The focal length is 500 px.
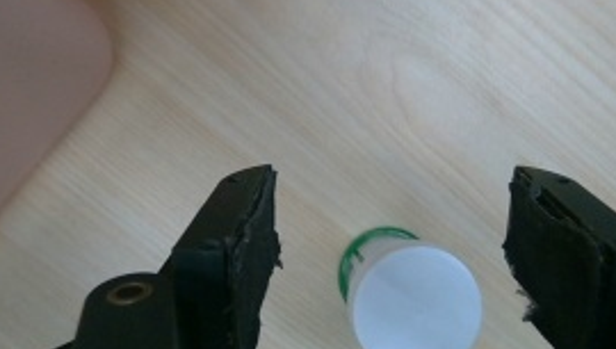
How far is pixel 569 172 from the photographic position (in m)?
0.201

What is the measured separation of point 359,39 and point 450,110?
47 millimetres

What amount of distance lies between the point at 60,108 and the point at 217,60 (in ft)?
0.191

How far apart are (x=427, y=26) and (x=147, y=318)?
171 millimetres

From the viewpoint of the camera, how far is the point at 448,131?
0.656 feet

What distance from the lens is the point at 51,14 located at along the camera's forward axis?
0.462 feet

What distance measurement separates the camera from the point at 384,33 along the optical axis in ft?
0.653

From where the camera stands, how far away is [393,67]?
7.85 inches

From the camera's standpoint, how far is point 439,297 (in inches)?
5.73

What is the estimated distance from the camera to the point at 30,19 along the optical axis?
0.133 metres

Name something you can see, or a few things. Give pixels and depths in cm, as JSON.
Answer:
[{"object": "small white bottle", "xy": [414, 306], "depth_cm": 14.6}]

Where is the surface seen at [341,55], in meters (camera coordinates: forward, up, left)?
(0.199, 0.048, -0.014)

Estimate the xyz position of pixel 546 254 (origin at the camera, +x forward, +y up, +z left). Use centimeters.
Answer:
(8.3, -1.4, -4.2)

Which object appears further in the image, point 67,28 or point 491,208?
point 491,208

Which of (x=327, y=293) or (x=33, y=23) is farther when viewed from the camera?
(x=327, y=293)

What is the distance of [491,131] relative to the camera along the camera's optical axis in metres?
0.200

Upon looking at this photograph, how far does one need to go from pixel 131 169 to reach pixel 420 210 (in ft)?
0.380

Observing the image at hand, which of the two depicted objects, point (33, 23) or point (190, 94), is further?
point (190, 94)
